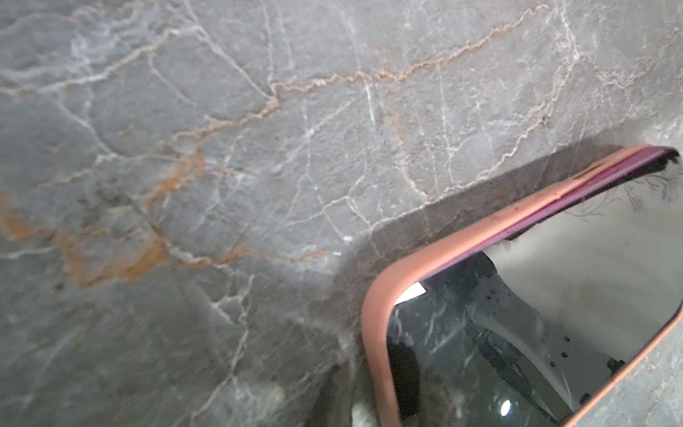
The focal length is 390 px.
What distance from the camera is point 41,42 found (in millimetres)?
71

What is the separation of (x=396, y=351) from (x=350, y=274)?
21mm

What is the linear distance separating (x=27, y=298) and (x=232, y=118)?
4.7 centimetres

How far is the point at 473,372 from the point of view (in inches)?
4.37

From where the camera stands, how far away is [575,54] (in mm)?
134

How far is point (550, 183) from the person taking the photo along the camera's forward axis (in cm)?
13.4

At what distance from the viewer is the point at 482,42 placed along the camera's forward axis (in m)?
0.11

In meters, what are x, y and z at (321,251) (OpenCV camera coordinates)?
(-0.004, 0.008, 0.099)

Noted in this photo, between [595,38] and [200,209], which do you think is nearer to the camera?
[200,209]

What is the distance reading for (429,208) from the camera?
11.2 centimetres

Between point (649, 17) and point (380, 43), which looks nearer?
point (380, 43)

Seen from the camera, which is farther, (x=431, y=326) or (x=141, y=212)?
(x=431, y=326)

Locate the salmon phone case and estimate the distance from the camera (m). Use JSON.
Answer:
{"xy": [380, 359], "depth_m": 0.097}

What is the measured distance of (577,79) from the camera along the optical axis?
5.35 inches

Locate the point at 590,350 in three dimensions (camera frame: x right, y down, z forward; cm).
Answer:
(8.8, 4.4, 13.4)

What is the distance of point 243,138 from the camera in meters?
0.09
